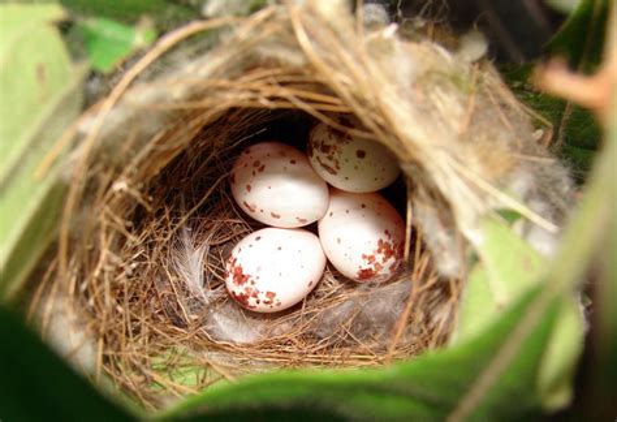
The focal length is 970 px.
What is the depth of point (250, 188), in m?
0.143
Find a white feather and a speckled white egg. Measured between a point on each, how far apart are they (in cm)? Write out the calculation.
White feather: pixel (191, 265), depth ≈ 15.2 cm
Speckled white egg: pixel (274, 268), depth ≈ 14.3 cm
Gap in the image plane ≈ 1.3 cm
Depth gap = 15.2 - 14.3 = 0.9 cm
Total distance = sqrt(gap in the image plane^2 + depth gap^2) = sqrt(1.3^2 + 0.9^2) = 1.6 cm
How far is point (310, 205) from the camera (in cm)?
14.3
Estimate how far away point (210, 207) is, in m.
0.154
